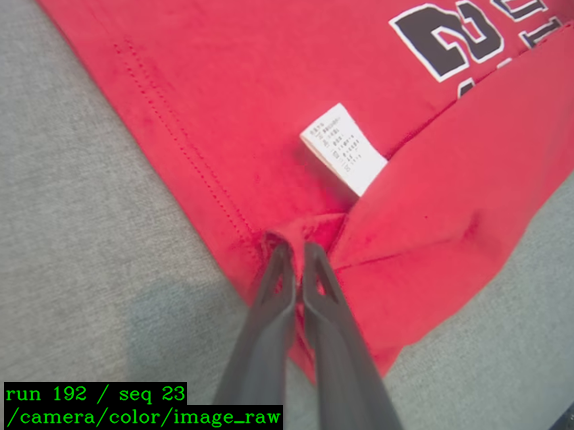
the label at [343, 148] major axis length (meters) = 0.033
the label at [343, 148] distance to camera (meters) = 0.131
